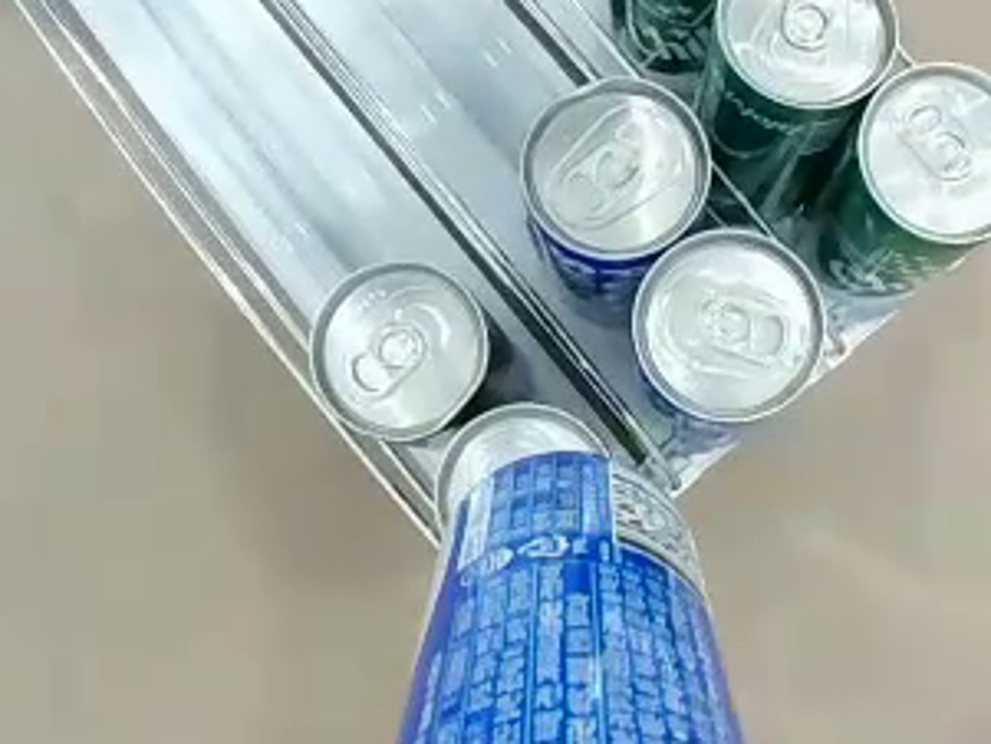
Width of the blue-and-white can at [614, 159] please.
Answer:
49 millimetres
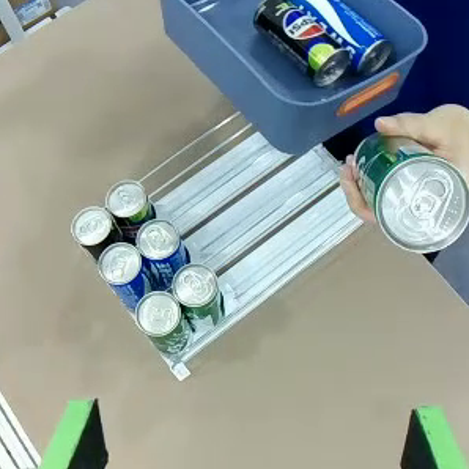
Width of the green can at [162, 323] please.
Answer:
48 millimetres
